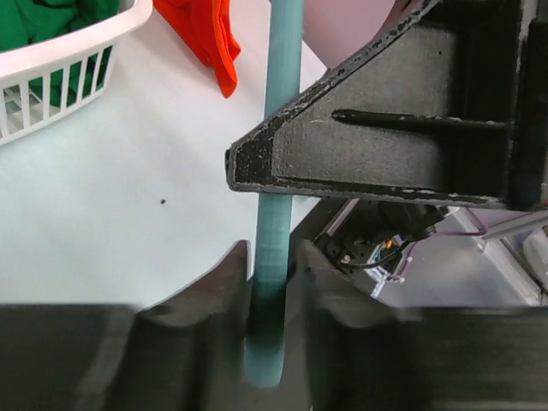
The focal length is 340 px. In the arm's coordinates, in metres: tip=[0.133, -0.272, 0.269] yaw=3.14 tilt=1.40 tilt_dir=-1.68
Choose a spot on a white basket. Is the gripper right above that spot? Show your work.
White basket: at (26, 113)
Where the gripper would land: (272, 247)
Gap right in the image ≈ -0.156 m
Gap up in the image ≈ 0.175 m
Image right, in the arm's axes = (cos(yaw), sin(yaw)) = (cos(3.14), sin(3.14)) = (-1.000, 0.002)
Image up, in the arm's axes = (-sin(yaw), cos(yaw)) = (-0.002, -1.000)
Move = gap right × image right + gap up × image up = -0.156 × (-1.000, 0.002) + 0.175 × (-0.002, -1.000) = (0.156, -0.175) m
New position = tip + move = (0.133, -0.272) + (0.156, -0.175) = (0.289, -0.447) m
Distance to move = √(0.156² + (-0.175)²) = 0.234 m
Lined up (within 0.02 m)? 0.234 ≥ 0.02, so no
